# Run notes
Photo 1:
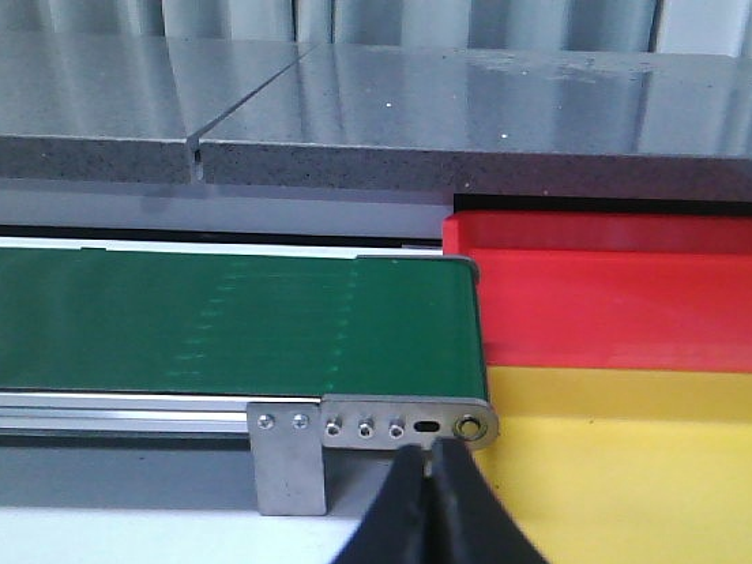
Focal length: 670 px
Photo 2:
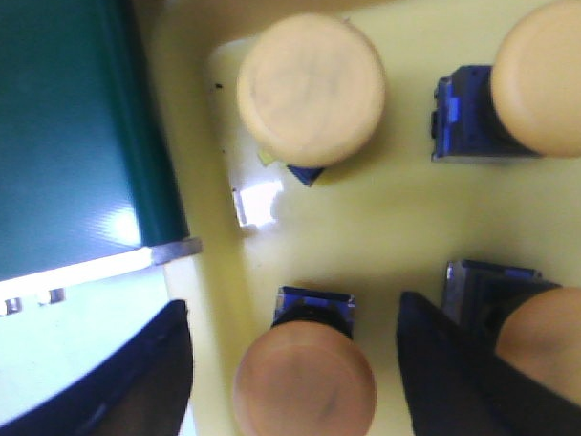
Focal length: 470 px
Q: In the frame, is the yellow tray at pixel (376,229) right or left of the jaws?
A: right
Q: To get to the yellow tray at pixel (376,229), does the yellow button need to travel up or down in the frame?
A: down
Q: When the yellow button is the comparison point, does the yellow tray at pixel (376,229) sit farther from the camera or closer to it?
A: farther
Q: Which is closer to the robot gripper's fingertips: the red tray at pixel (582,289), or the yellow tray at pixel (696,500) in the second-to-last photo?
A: the yellow tray
